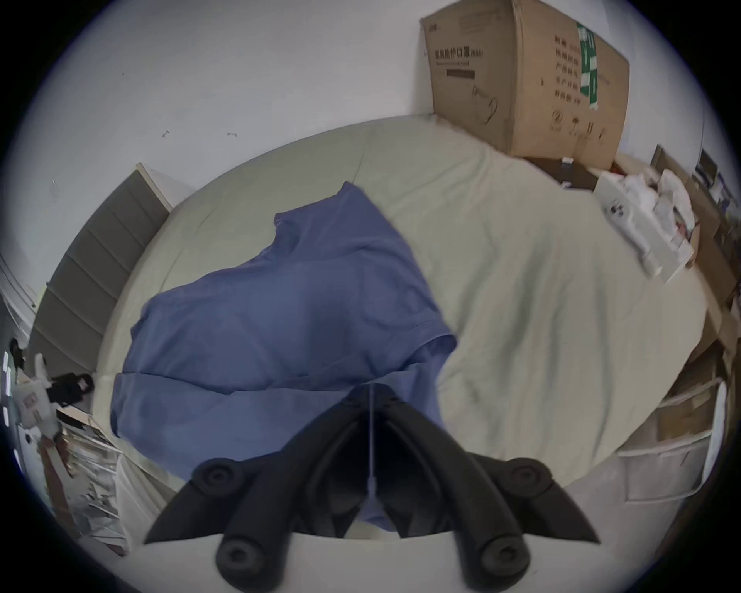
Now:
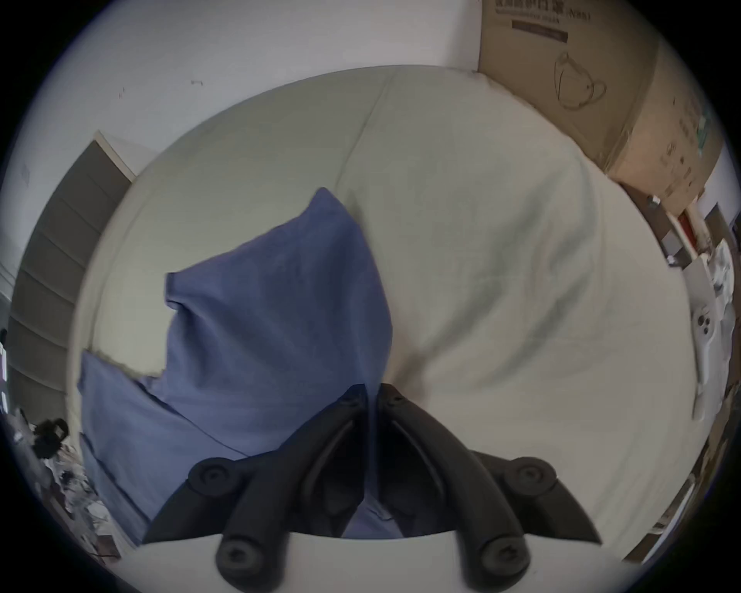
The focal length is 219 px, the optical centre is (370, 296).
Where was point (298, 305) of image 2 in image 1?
[344, 214]
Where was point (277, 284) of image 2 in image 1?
[335, 210]
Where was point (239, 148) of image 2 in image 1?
[290, 175]
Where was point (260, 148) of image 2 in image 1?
[306, 174]
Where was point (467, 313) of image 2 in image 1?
[407, 206]
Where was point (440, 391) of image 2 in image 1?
[400, 224]
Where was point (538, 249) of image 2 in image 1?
[440, 187]
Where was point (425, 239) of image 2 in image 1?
[390, 192]
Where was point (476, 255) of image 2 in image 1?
[410, 193]
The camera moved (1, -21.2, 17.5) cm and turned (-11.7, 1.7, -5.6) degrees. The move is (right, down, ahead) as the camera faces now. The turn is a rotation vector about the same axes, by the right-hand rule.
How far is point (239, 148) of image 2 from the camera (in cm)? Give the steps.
Match in image 1: (290, 175)
Lens distortion: too large to triangulate
Depth by eye ~ 24.7 cm
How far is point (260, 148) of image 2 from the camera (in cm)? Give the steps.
Match in image 1: (306, 174)
Lens distortion: too large to triangulate
Depth by eye ~ 23.0 cm
